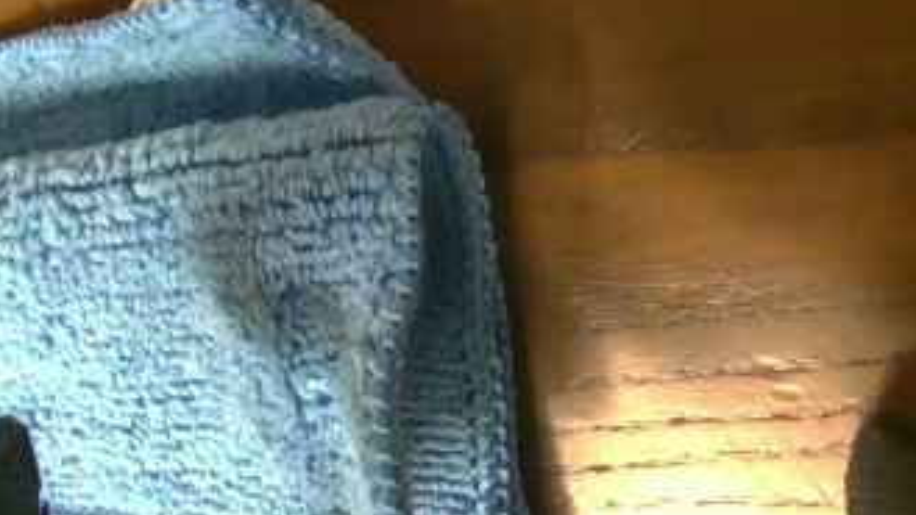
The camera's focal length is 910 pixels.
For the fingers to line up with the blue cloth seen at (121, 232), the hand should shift 4.2 centimeters to the left.
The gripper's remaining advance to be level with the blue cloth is 3.4 centimeters.
